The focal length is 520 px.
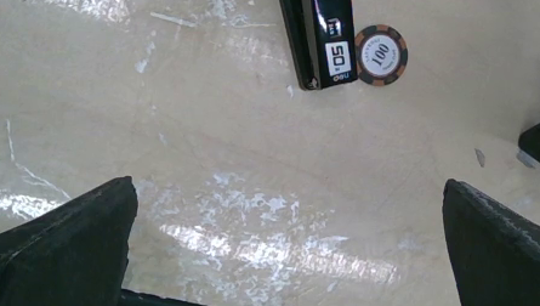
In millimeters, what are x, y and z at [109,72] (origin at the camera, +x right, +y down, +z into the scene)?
(-90, -46, 302)

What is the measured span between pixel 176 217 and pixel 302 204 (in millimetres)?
78

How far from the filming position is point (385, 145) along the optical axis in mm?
344

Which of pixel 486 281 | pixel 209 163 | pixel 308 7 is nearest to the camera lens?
pixel 486 281

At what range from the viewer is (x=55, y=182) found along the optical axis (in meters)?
0.306

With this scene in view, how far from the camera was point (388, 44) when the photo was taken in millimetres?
330

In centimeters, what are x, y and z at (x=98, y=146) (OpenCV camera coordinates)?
(-9.7, -0.4, 30.8)

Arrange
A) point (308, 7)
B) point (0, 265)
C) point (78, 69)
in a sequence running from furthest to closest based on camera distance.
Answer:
point (78, 69), point (308, 7), point (0, 265)

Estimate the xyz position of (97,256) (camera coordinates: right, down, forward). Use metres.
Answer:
(-0.039, 0.023, 0.126)

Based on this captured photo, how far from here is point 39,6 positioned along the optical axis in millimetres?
289

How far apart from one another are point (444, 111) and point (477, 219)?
247 mm

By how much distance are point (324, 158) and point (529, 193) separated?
0.164 meters

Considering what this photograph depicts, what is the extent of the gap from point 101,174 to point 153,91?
5.5cm

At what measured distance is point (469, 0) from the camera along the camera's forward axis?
1.113 feet

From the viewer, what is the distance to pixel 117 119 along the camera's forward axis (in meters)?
0.307

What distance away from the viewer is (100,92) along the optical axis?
30.3 centimetres

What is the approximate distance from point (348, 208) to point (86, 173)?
162 millimetres

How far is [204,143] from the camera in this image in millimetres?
319

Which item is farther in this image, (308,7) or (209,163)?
(209,163)

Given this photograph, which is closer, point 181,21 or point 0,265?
point 0,265

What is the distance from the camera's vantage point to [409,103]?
342mm

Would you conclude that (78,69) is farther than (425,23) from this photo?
No

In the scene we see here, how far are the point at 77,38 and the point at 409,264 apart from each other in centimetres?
25.6
